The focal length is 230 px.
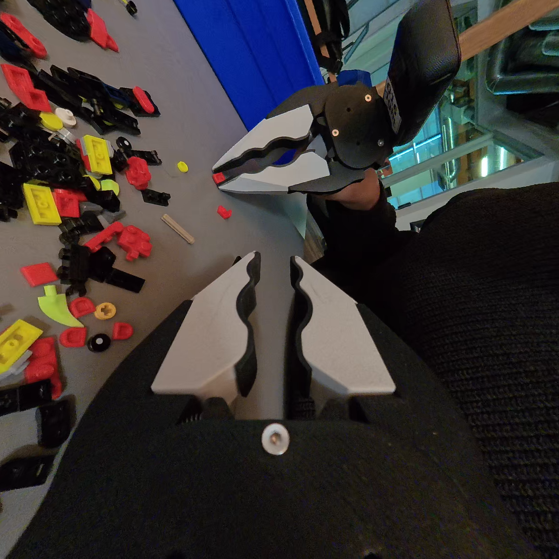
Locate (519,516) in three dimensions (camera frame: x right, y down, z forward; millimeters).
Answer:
(119, 117, 116)

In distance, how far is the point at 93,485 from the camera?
0.046 meters

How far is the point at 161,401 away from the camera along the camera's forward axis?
6.1cm

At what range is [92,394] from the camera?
0.097 metres

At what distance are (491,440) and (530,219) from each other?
0.171 m

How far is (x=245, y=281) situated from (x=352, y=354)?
0.055 m

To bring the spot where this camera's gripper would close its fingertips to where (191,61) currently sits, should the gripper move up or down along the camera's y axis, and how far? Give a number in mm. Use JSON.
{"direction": "up", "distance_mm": 208}

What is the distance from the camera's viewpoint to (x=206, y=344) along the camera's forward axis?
0.077 m

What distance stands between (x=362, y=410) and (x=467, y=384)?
0.443 feet

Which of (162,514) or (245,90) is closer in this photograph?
(162,514)

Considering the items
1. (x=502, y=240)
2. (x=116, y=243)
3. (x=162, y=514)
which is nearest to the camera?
(x=162, y=514)

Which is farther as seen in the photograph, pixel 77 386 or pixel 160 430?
pixel 77 386

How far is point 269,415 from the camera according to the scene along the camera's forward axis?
7.55 inches

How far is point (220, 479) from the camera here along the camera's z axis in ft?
0.146

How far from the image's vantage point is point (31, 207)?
0.094 m

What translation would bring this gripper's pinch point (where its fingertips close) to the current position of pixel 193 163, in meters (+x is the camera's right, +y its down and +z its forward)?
(-0.072, -0.083, 0.045)

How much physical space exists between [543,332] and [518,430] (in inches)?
2.45

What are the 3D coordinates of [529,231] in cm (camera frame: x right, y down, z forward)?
(19.6, -3.8, 18.4)

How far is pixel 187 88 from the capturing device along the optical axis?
0.725 feet

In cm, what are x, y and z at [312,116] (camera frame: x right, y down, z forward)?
(3.0, -14.5, 20.9)

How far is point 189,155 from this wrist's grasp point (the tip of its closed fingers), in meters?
0.125

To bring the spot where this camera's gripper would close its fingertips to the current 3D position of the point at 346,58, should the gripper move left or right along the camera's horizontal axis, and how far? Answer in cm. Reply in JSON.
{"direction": "right", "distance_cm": 66.0}

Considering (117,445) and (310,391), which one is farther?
(310,391)

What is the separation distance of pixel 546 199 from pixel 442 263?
92mm

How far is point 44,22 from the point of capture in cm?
12.3

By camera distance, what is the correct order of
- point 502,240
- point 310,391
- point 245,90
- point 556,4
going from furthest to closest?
point 556,4, point 245,90, point 502,240, point 310,391

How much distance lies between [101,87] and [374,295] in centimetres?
26.3
